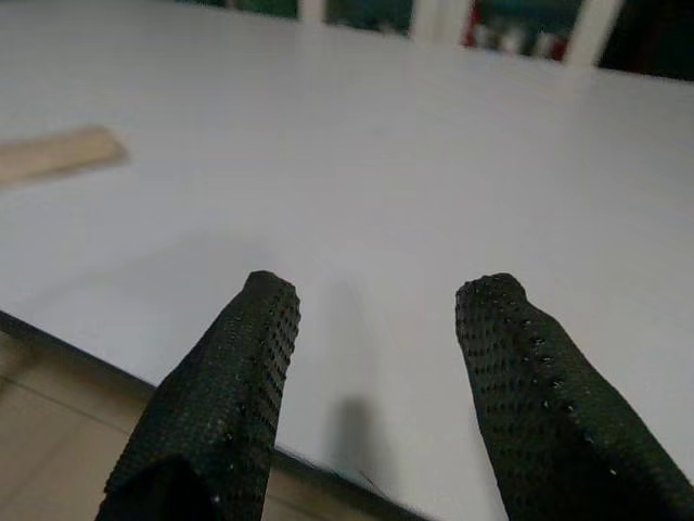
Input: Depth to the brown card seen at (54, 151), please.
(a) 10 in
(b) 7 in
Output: (a)
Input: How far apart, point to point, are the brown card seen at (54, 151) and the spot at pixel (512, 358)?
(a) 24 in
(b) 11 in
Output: (b)
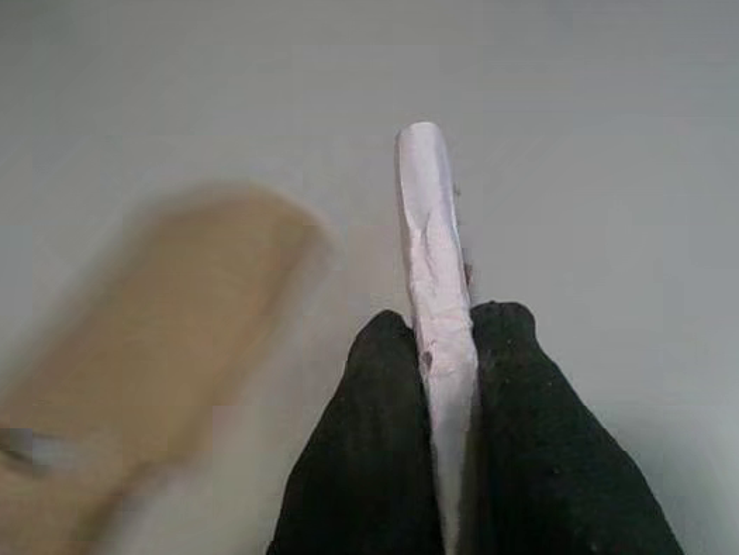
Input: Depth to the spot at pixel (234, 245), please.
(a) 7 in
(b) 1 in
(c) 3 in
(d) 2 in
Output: (a)
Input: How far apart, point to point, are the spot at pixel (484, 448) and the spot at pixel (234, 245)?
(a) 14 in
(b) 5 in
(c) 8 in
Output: (b)
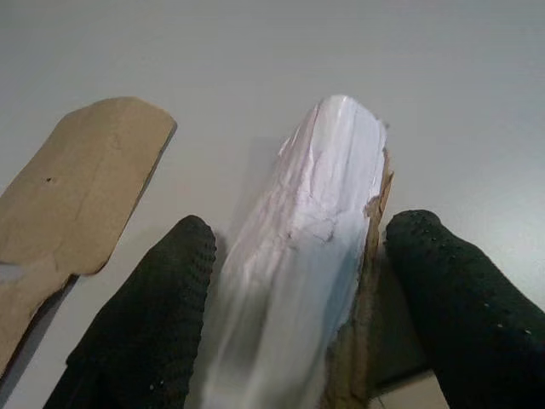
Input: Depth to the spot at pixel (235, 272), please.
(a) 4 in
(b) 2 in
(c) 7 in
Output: (a)
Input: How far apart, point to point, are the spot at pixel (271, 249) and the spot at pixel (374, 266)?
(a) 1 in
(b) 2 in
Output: (a)
